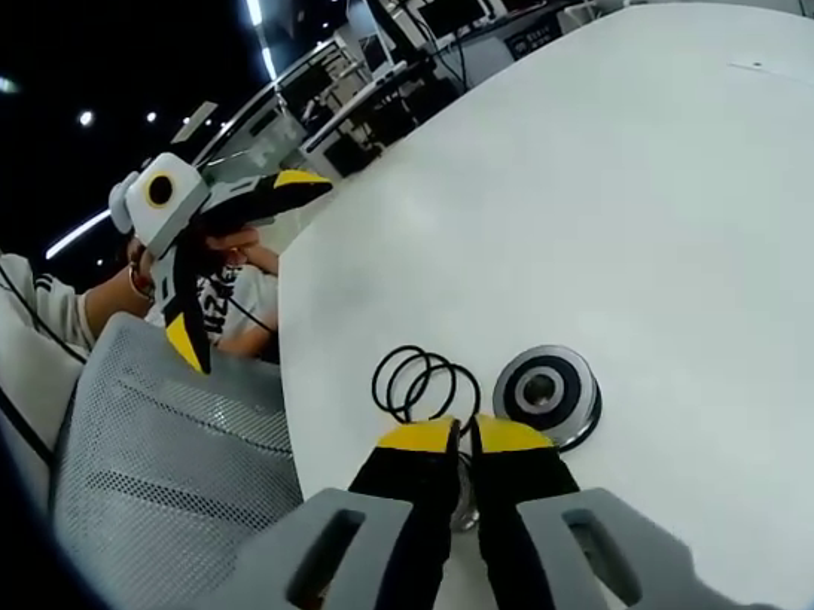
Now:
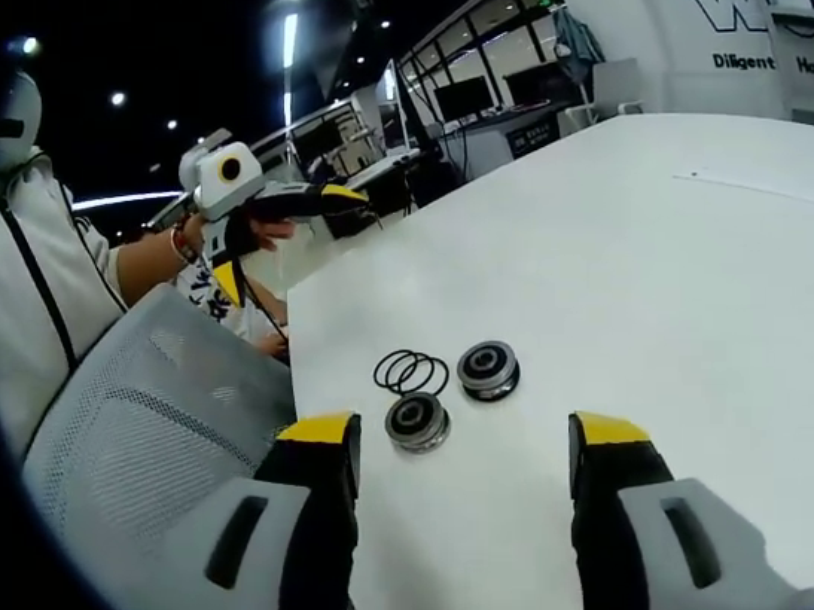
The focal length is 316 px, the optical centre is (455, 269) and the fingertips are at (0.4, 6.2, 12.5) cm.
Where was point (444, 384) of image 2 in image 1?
[473, 415]
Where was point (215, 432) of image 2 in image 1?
[206, 500]
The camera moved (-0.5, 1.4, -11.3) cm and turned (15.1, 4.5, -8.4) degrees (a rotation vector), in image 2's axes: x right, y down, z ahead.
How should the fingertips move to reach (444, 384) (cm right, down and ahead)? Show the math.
Match in image 1: (473, 415)
Lens distortion: small
Corrected for the turn = (473, 415) rotated by (-15.1, -4.5, 8.4) degrees = (417, 533)
Disparity in y = 533 − 384 = 149 px
Pixels from centre = 533 − 269 = 264 px
Depth = (focal length × move down − pixels from centre × move ahead) ÷ disparity = (316 × 1.4 − 264 × (-11.3)) ÷ 149 = (442.4 − (-2983.2)) ÷ 149 = 3425.6 ÷ 149 = 23.0 cm
Right of the camera ≈ -0.8 cm
Down from the camera ≈ 8.8 cm
From the fingertips = (right, down, depth) − fingertips = (-0.8, 8.8, 23.0) − (0.4, 6.2, 12.5) = (-1.2, 2.6, 10.5) cm
Would closing now pinch that exact spot? no
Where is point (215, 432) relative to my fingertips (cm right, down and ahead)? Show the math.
Match in image 1: (206, 500)
Lens distortion: too large to triangulate
Depth ≈ 17.3 cm
Right of the camera ≈ -19.4 cm
Down from the camera ≈ 13.2 cm
From the fingertips = (right, down, depth) − fingertips = (-19.4, 13.2, 17.3) − (0.4, 6.2, 12.5) = (-19.8, 7.0, 4.8) cm
Would closing now pinch that exact spot? no
